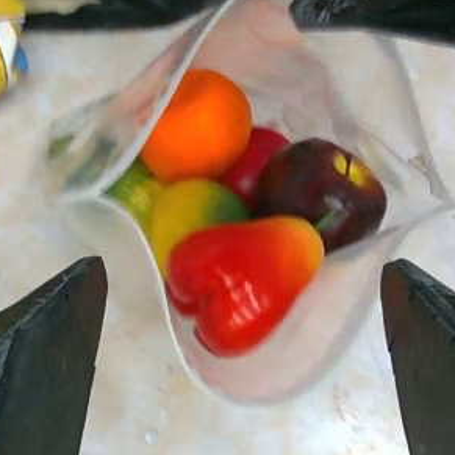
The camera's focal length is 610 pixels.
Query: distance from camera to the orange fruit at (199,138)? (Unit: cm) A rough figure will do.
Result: approximately 35cm
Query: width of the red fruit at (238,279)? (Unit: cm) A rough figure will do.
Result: approximately 5cm
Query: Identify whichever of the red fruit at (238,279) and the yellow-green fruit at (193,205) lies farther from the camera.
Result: the yellow-green fruit
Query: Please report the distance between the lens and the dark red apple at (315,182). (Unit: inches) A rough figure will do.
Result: approximately 13in
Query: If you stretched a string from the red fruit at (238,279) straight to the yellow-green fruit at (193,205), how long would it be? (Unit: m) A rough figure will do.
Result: approximately 0.07m
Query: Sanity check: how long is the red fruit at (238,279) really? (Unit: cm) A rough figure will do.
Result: approximately 7cm
